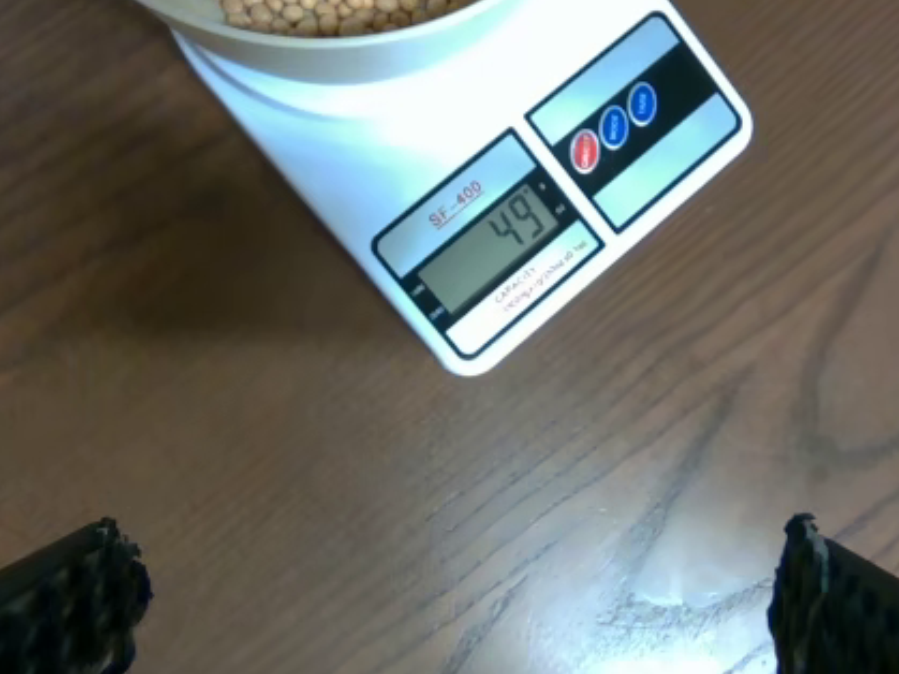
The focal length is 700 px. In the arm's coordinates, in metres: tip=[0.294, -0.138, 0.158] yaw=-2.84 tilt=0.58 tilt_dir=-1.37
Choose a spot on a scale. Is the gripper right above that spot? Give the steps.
Scale: pixel (481, 177)
Going straight down, the gripper lands at: (433, 472)
Gap right in the picture ≈ 0.015 m
Gap up in the picture ≈ 0.106 m
Picture right, in the arm's axes = (cos(yaw), sin(yaw)) = (cos(-2.84), sin(-2.84)) = (-0.955, -0.297)
Picture up, in the arm's axes = (-sin(yaw), cos(yaw)) = (0.297, -0.955)
Move = gap right · picture right + gap up · picture up = 0.015 · (-0.955, -0.297) + 0.106 · (0.297, -0.955) = (0.017, -0.106) m
Goal = tip + move = (0.294, -0.138) + (0.017, -0.106) = (0.311, -0.244) m
Length of the move = √(0.017² + (-0.106)²) = 0.107 m
Lined up (within 0.02 m)? 0.107 ≥ 0.02, so no
